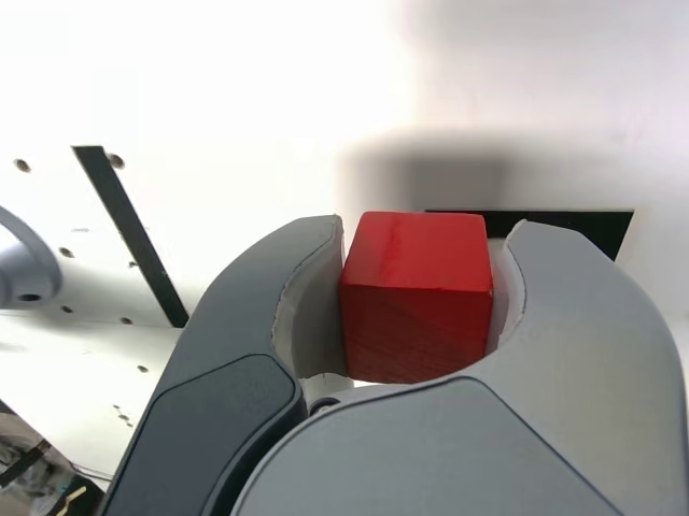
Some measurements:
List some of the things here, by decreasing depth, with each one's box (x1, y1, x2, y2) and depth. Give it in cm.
black tape strip: [72, 146, 188, 328], 23.3 cm
black tape strip: [427, 210, 634, 260], 20.6 cm

